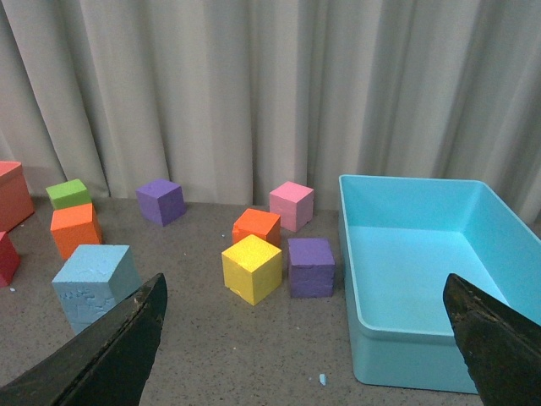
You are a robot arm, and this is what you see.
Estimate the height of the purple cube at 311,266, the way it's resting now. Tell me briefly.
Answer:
I'd say 63 millimeters.
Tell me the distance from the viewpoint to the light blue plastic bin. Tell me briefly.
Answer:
The camera is 586 millimeters from the light blue plastic bin.
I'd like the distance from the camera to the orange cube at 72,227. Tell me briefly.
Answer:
Roughly 520 millimeters from the viewpoint.
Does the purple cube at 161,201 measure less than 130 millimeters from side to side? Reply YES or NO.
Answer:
YES
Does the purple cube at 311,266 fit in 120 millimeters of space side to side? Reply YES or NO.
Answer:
YES
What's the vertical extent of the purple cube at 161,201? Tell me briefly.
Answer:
It's 64 millimeters tall.
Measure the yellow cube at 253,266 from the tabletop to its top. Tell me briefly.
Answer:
Its top is 63 millimeters up.
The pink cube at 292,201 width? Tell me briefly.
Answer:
I'd put it at 78 millimeters.
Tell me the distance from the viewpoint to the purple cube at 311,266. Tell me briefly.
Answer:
Maybe 436 millimeters.
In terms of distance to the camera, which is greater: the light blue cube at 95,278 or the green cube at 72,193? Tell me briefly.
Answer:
The green cube is farther.
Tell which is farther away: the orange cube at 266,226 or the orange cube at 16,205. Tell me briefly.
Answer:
The orange cube at 16,205 is deeper.
